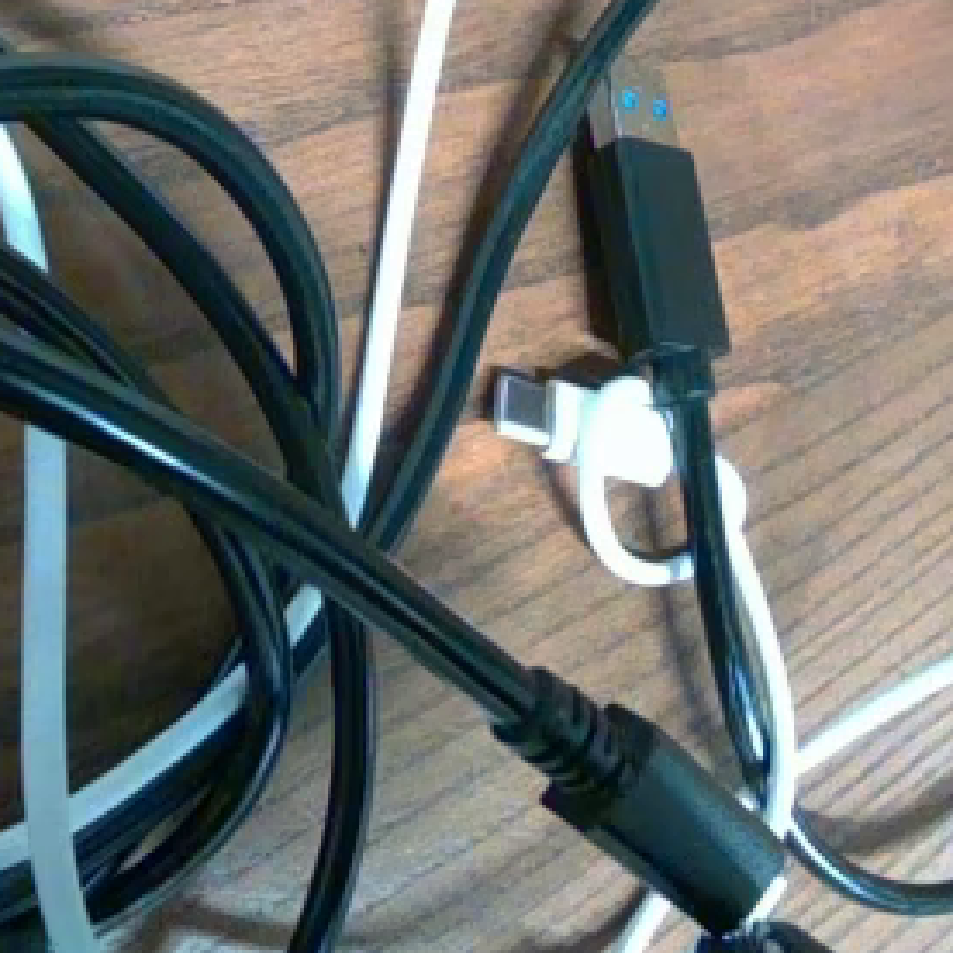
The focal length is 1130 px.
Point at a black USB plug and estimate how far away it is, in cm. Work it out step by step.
Pixel: (643, 177)
Endpoints: (591, 226), (702, 201)
Size in pixels = √((702 - 591)² + (226 - 201)²) = 114 px
Actual size ≈ 1.5 cm
Distance from the camera = focal length × actual size / size in pixels = 1130 × 1.5 / 114 = 14.9 cm
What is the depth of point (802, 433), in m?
0.161
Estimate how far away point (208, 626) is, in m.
0.121
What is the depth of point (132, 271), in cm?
11.8
